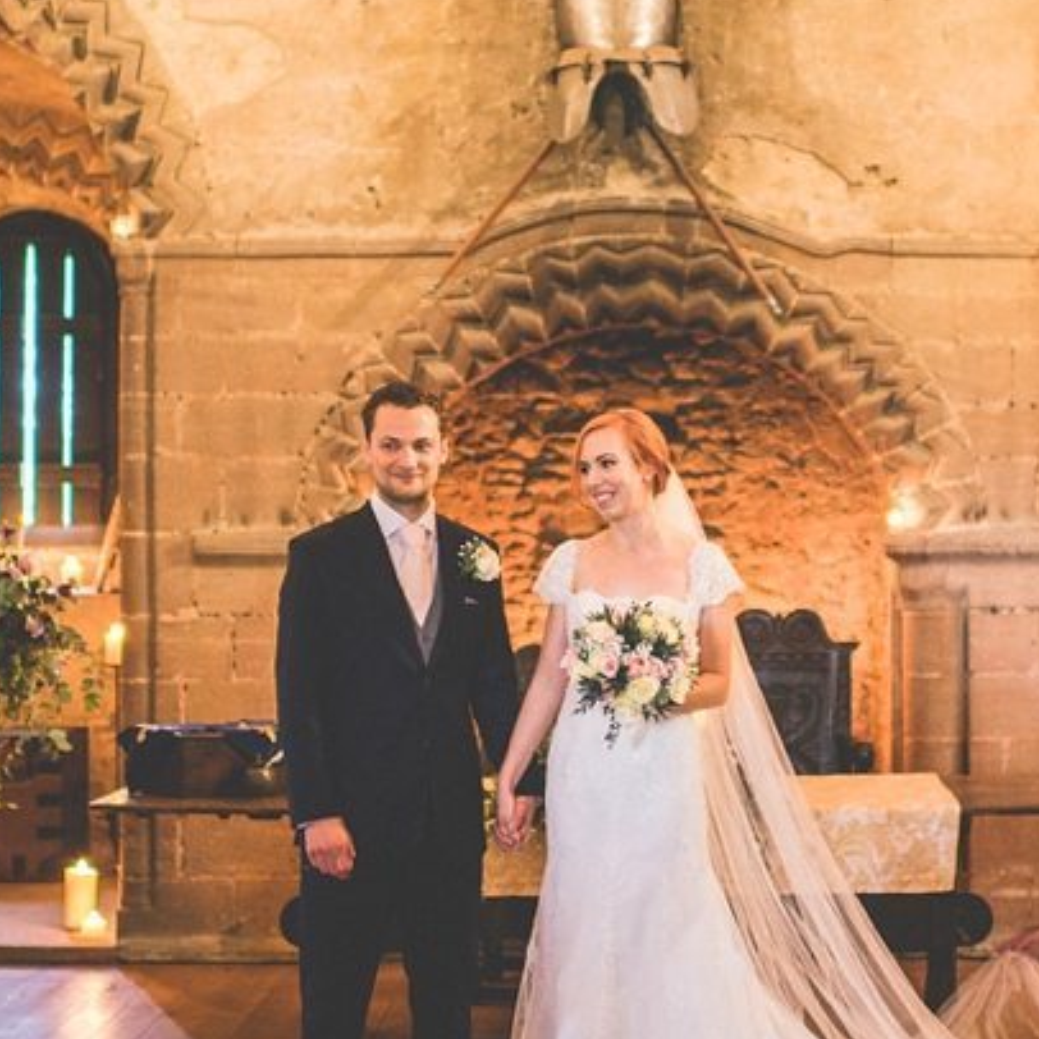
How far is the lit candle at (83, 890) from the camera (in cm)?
921.9
